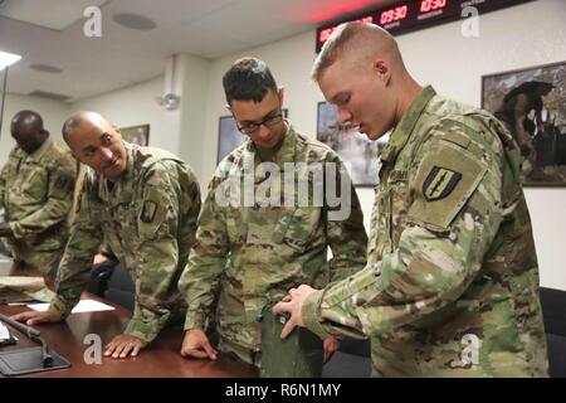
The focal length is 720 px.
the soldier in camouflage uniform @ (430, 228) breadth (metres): 0.57
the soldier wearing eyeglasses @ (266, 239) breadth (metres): 0.47
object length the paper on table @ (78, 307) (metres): 0.29
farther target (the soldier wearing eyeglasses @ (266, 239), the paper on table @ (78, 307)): paper on table
